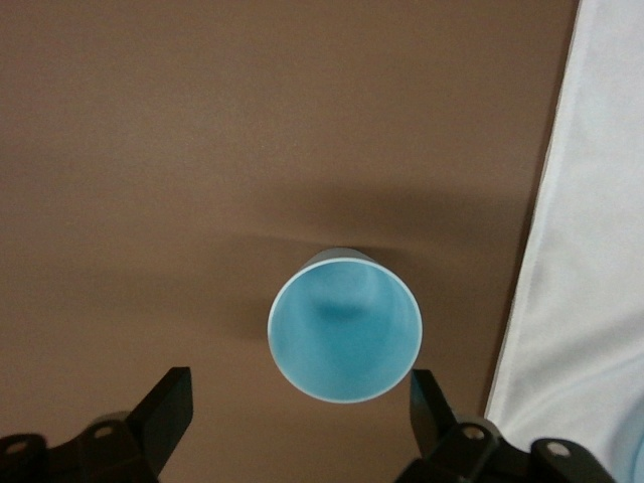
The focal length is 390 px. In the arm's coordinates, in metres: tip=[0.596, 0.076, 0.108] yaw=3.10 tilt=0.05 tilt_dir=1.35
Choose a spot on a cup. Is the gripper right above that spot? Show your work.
Cup: pixel (344, 328)
Going straight down, the gripper lands at: (311, 316)
Gap right in the image ≈ 0.022 m
Gap up in the image ≈ -0.009 m
Image right, in the arm's axes = (cos(yaw), sin(yaw)) = (cos(3.10), sin(3.10)) = (-0.999, 0.042)
Image up, in the arm's axes = (-sin(yaw), cos(yaw)) = (-0.042, -0.999)
Move = gap right * image right + gap up * image up = 0.022 * (-0.999, 0.042) + (-0.009) * (-0.042, -0.999) = (-0.022, 0.010) m
Goal = tip + move = (0.596, 0.076) + (-0.022, 0.010) = (0.574, 0.086) m
Distance to move = sqrt((-0.022)^2 + 0.010^2) = 0.024 m
Lined up (within 0.02 m)? 0.024 >= 0.02, so no
